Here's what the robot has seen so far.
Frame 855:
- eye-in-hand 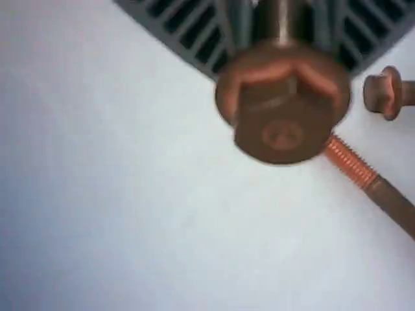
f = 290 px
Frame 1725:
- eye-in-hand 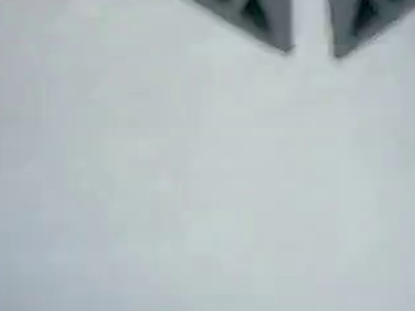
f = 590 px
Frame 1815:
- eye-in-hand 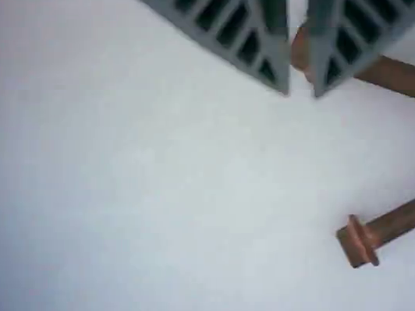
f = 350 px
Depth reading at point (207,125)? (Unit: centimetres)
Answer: 27.0 cm
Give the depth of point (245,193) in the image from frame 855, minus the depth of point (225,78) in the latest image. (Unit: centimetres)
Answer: -4.2 cm
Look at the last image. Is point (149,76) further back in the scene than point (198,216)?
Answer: yes
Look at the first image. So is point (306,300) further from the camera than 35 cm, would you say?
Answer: no
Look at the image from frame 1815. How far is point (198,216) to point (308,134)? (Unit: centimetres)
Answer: 10.1 cm
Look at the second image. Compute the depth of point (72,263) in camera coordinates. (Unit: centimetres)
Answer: 17.6 cm
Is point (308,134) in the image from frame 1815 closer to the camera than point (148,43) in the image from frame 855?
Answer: no
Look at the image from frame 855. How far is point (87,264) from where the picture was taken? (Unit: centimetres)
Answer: 26.8 cm
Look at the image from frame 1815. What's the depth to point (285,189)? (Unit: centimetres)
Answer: 24.7 cm
